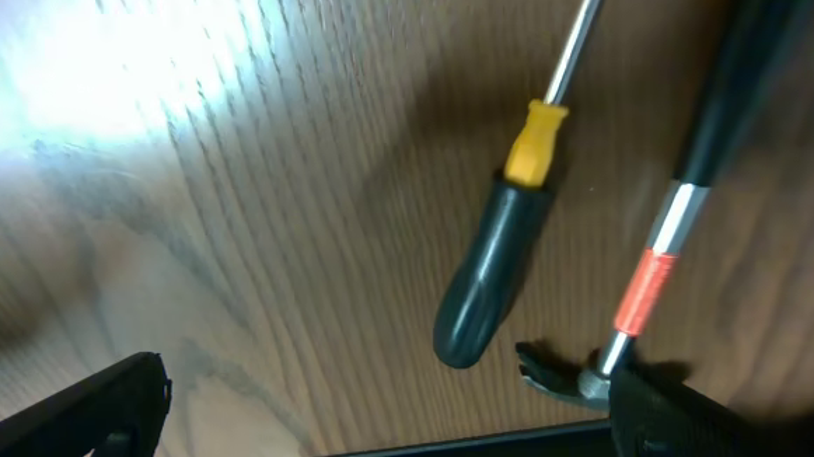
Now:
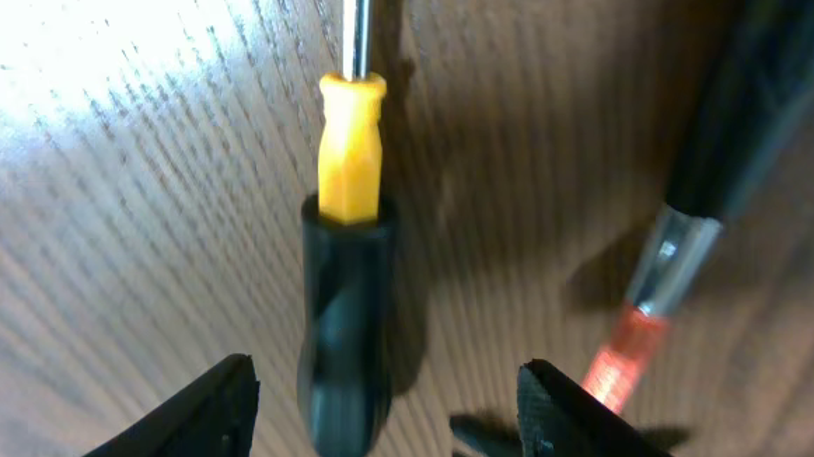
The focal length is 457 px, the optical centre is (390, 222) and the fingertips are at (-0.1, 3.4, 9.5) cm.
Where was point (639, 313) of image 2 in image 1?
[655, 253]
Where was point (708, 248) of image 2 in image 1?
[701, 204]
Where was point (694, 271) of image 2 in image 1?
[691, 222]
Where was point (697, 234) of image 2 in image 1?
[693, 196]
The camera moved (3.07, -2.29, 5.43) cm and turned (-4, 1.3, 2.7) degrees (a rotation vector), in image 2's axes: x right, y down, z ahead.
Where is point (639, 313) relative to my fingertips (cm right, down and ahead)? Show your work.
In image 1: (655, 253)
Lens distortion: small
With the camera's turn undone = (655, 253) rotated by (4, -1.3, -2.7) degrees = (641, 209)
Shift in y = 209 − 313 = -104 px
Pixels from centre = 209 − 222 = -13 px
Depth = (focal length × move down − pixels from centre × move ahead) / shift = (457 × (-2.29) − (-13) × 5.43) / (-104) = (-1046.53 − (-70.59)) / (-104) = -975.94 / (-104) = 9.4 cm
Right of the camera = (x − centre x) × depth / focal length = (639 − 390) × 9.4 / 457 = 5.1 cm
Down from the camera = (y − centre y) × depth / focal length = (313 − 222) × 9.4 / 457 = 1.9 cm
From the fingertips = (right, down, depth) − fingertips = (5.1, 1.9, 9.4) − (-0.1, 3.4, 9.5) = (5.2, -1.5, -0.1) cm
Between the fingers? no
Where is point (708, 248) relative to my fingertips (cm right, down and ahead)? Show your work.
In image 1: (701, 204)
Lens distortion: small
With the camera's turn undone = (701, 204) rotated by (4, -1.3, -2.7) degrees = (686, 158)
Shift in y = 158 − 248 = -90 px
Pixels from centre = 158 − 222 = -64 px
Depth = (focal length × move down − pixels from centre × move ahead) / shift = (457 × (-2.29) − (-64) × 5.43) / (-90) = (-1046.53 − (-347.52)) / (-90) = -699.01 / (-90) = 7.8 cm
Right of the camera = (x − centre x) × depth / focal length = (708 − 390) × 7.8 / 457 = 5.4 cm
Down from the camera = (y − centre y) × depth / focal length = (248 − 222) × 7.8 / 457 = 0.4 cm
From the fingertips = (right, down, depth) − fingertips = (5.4, 0.4, 7.8) − (-0.1, 3.4, 9.5) = (5.5, -3.0, -1.7) cm
Between the fingers? no
